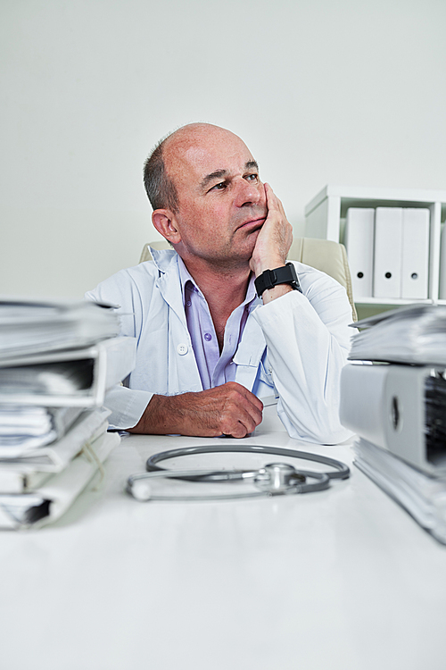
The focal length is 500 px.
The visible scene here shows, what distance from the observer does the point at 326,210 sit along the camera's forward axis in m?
2.05

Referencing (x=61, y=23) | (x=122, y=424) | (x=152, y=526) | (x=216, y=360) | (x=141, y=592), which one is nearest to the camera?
(x=141, y=592)

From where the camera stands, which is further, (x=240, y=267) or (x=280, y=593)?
(x=240, y=267)

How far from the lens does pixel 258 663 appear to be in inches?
9.3

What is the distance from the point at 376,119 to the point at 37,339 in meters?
2.42

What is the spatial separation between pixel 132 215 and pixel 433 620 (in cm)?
220

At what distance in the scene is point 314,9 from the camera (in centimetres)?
232

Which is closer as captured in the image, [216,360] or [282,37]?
[216,360]

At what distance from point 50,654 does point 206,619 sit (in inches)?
3.0

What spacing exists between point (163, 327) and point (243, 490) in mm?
868

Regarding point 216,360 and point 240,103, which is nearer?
point 216,360

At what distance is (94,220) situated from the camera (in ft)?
7.41

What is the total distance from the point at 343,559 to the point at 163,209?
1.31 m

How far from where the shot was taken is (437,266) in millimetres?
2061

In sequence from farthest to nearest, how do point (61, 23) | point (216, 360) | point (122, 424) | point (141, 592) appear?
point (61, 23), point (216, 360), point (122, 424), point (141, 592)

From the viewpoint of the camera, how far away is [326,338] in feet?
3.05

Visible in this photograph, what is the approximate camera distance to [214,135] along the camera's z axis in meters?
1.34

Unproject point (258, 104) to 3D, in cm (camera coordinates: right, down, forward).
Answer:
(17, -108, 232)

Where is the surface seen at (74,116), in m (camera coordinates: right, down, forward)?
(-0.67, -0.99, 2.25)

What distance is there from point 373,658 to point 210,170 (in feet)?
4.05

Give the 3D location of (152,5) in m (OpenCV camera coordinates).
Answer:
(-0.32, -1.50, 2.27)

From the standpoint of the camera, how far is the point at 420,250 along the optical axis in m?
2.03

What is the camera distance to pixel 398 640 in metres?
0.24
